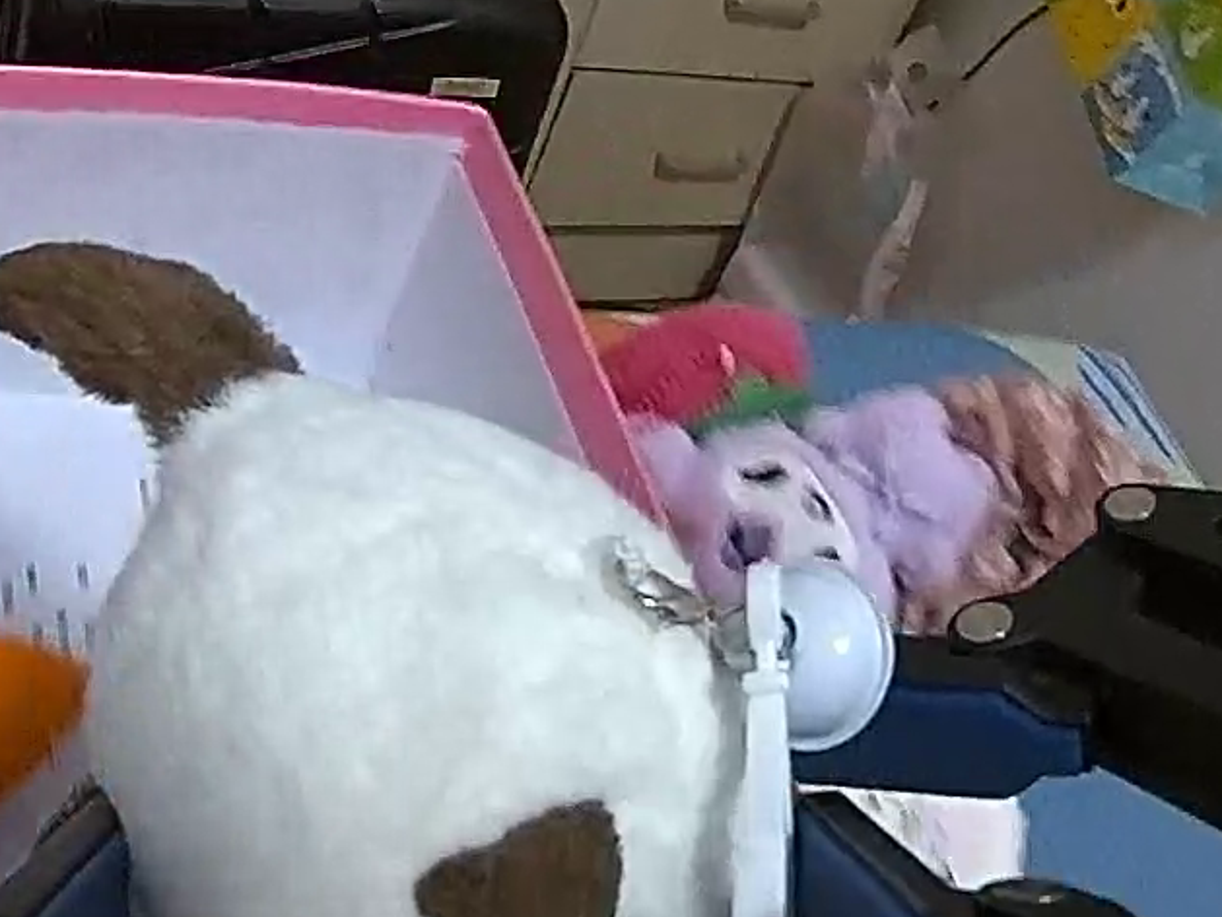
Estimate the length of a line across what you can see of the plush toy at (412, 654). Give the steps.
Actual size ~ 6.1 cm
Edge pixels: (84, 730), (690, 590)
Size in pixels = sqrt((690 - 84)**2 + (730 - 590)**2) = 622 px
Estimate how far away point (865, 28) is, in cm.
127.8
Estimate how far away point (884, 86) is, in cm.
124.1
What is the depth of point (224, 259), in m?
0.36
